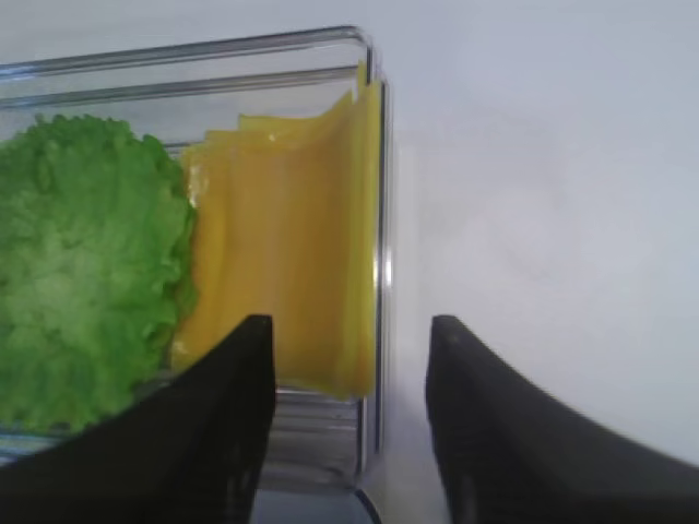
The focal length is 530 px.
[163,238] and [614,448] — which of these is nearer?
[614,448]

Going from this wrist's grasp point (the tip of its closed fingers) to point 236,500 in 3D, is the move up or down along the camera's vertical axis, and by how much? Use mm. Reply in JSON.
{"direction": "down", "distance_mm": 18}

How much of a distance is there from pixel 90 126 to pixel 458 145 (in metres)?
0.150

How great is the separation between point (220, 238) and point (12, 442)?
0.370 ft

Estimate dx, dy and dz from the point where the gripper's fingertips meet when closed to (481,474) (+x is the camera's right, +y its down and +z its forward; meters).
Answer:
(0.019, 0.008, -0.044)

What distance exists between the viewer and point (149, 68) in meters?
0.258

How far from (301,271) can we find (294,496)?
87 millimetres

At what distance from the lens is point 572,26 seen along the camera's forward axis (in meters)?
0.214

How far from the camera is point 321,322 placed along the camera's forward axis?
0.178 metres

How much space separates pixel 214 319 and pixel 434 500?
104 millimetres

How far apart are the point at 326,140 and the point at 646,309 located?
0.426 feet

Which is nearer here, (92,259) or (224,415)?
(224,415)

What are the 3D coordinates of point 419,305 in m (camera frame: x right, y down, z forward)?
(0.027, 0.023, 0.210)

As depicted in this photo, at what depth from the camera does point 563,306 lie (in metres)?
0.198

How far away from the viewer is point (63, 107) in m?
0.268

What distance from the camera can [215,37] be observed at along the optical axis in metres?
0.254

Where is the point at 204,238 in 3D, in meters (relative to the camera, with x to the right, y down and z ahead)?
(-0.055, -0.003, 0.199)

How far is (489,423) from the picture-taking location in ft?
0.244

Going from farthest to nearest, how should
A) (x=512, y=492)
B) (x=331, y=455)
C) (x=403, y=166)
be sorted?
(x=403, y=166), (x=331, y=455), (x=512, y=492)

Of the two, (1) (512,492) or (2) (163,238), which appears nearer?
(1) (512,492)

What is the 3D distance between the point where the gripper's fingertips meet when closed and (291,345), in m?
0.067

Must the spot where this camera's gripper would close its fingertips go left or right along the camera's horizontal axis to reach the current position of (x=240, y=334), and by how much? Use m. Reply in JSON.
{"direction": "left", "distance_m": 0.022}

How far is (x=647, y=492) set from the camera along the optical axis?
0.172 feet

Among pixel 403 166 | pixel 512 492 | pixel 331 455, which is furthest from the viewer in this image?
pixel 403 166

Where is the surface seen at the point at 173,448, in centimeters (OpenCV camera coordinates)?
(-2.2, 2.5, 6.5)

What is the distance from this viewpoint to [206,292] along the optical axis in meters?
0.195

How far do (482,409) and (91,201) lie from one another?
187 mm
